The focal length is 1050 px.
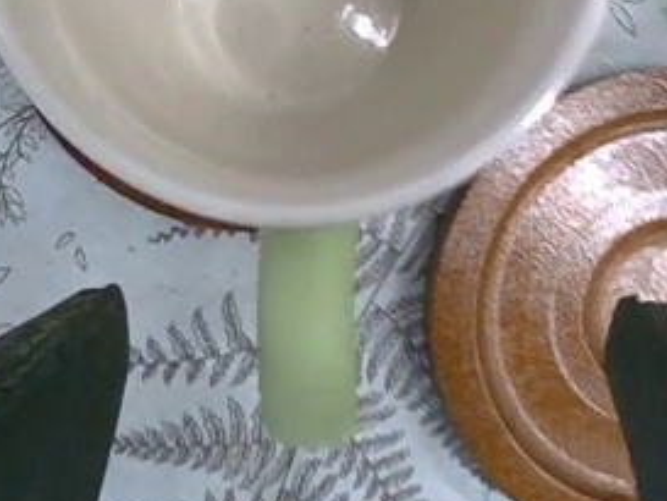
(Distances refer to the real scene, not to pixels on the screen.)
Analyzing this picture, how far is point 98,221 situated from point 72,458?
114 mm

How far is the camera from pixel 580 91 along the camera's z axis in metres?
0.23

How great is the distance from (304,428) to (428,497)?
0.342 feet

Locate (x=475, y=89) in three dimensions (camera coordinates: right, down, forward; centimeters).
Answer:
(1.9, -2.2, 14.0)

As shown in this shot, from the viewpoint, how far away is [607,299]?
0.23 m

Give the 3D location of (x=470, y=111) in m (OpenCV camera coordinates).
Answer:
(0.018, -0.019, 0.137)

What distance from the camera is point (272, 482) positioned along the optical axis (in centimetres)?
24.4

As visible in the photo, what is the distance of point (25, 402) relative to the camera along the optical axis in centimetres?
11.3

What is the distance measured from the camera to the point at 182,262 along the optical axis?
0.782 ft

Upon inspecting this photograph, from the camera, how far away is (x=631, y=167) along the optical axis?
0.23 meters

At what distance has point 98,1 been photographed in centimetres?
14.3

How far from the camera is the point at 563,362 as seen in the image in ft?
0.77

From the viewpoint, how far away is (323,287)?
14.4 cm

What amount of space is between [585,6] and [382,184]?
34 mm

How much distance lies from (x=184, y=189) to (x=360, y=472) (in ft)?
0.43

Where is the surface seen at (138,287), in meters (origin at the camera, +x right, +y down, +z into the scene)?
(-0.043, 0.008, 0.239)

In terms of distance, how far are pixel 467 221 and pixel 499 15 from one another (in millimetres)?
86
